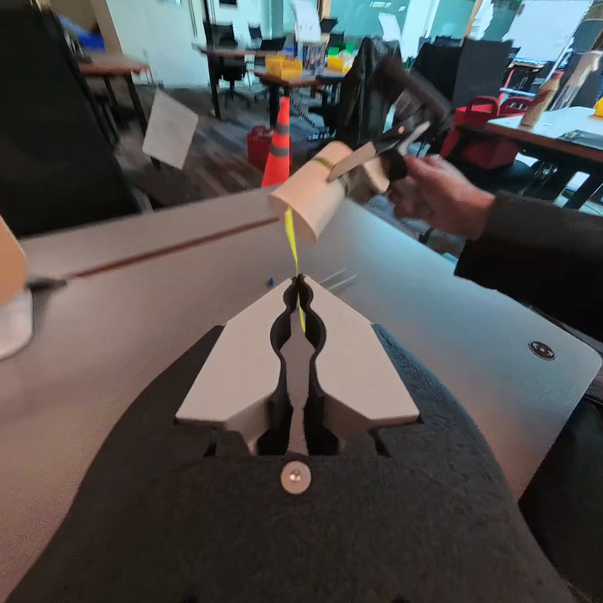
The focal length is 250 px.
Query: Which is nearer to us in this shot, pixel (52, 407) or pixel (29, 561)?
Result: Pixel (29, 561).
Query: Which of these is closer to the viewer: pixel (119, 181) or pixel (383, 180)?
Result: Pixel (383, 180).
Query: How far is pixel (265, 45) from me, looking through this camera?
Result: Approximately 328cm.
